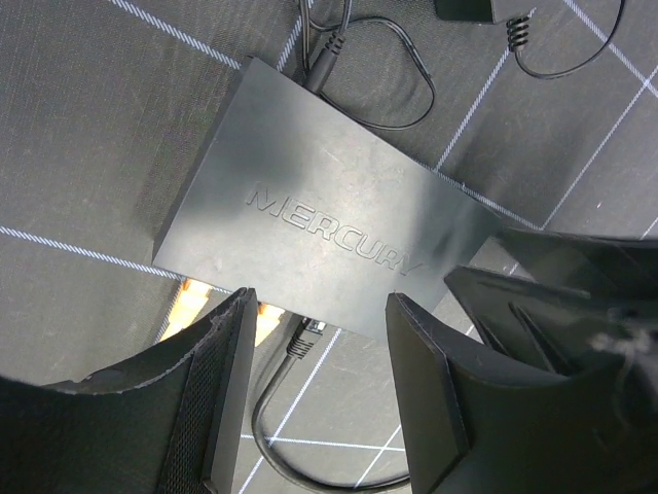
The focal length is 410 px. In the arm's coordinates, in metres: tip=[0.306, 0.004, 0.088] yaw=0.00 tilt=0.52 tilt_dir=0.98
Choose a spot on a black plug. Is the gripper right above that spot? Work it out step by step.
Black plug: pixel (305, 338)
Where the gripper would land: (288, 242)
Gap right in the picture ≈ 0.011 m
Gap up in the picture ≈ -0.069 m
Picture right, in the arm's axes = (cos(yaw), sin(yaw)) = (cos(0.00), sin(0.00)) = (1.000, 0.000)
Picture up, in the arm's axes = (-sin(yaw), cos(yaw)) = (0.000, 1.000)
Move = gap right × picture right + gap up × picture up = 0.011 × (1.000, 0.000) + (-0.069) × (0.000, 1.000) = (0.011, -0.069) m
Goal = tip + move = (0.306, 0.004) + (0.011, -0.069) = (0.317, -0.065) m
Distance to move = √(0.011² + (-0.069)²) = 0.070 m
Lined up (within 0.02 m)? 0.070 ≥ 0.02, so no
